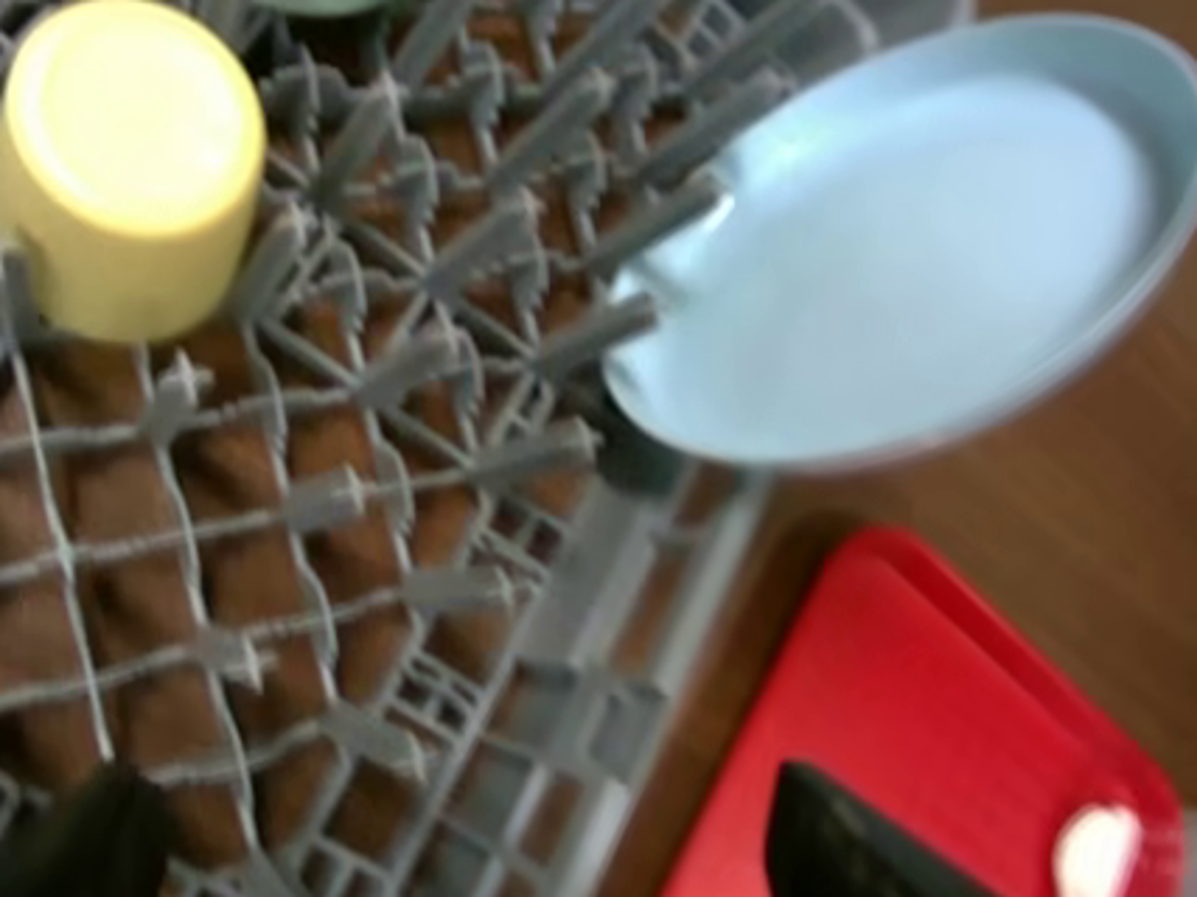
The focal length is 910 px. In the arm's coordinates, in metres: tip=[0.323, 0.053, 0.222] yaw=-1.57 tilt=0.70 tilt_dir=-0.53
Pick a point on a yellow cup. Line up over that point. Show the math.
Yellow cup: at (124, 161)
Spot straight below the gripper: (192, 667)
Offset right in the picture ~ -0.033 m
Offset up in the picture ~ 0.122 m
Picture right, in the arm's axes = (cos(yaw), sin(yaw)) = (cos(-1.57), sin(-1.57)) = (0.001, -1.000)
Picture up, in the arm's axes = (-sin(yaw), cos(yaw)) = (1.000, 0.001)
Move = offset right * picture right + offset up * picture up = -0.033 * (0.001, -1.000) + 0.122 * (1.000, 0.001) = (0.122, 0.033) m
New position = tip + move = (0.323, 0.053) + (0.122, 0.033) = (0.445, 0.086) m
Distance to move = sqrt(0.122**2 + 0.033**2) = 0.126 m
Lined up to begin with (within 0.02 m)? 0.126 >= 0.02, so no
